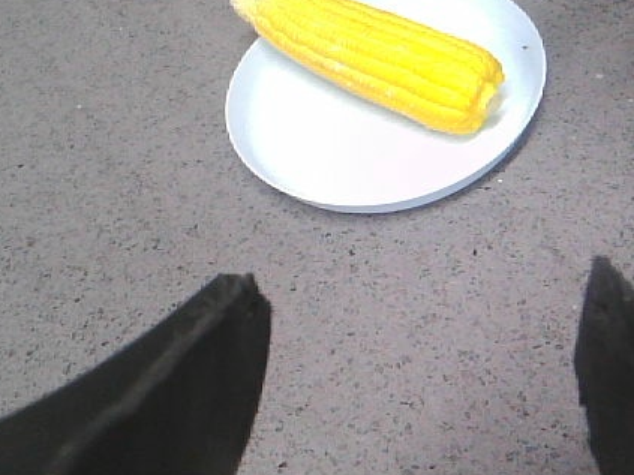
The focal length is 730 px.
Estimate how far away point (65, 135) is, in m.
0.454
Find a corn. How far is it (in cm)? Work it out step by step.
Location: (423, 74)
Edges: (348, 90), (378, 9)
Span in the image = √((378 - 348)² + (90 - 9)²) = 86 px
Actual span ≈ 4.8 cm
Distance from the camera = focal length × actual span / span in the image = 730 × 4.8 / 86 = 40.7 cm
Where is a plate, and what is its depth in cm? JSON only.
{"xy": [339, 153], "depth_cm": 40.2}
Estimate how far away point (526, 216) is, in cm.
36.2
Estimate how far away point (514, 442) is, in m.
0.295
